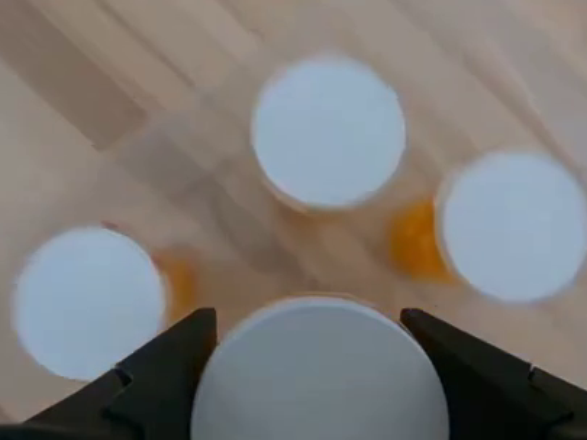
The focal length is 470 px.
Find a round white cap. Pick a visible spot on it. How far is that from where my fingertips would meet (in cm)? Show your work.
Where the fingertips would meet: at (316, 325), depth ~ 10.9 cm
Round white cap: at (90, 294), depth ~ 13.8 cm
Forward = object depth - fingertip depth = 13.8 - 10.9 = 2.9 cm
Right of the fingertips ~ -6.4 cm
Down from the fingertips ~ -0.4 cm
Distance = sqrt(forward**2 + right**2 + down**2) = sqrt(2.9**2 + (-6.4)**2 + (-0.4)**2) = 7.0 cm
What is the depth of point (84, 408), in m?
0.062
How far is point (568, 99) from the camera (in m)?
0.218
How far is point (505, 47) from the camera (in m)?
0.219
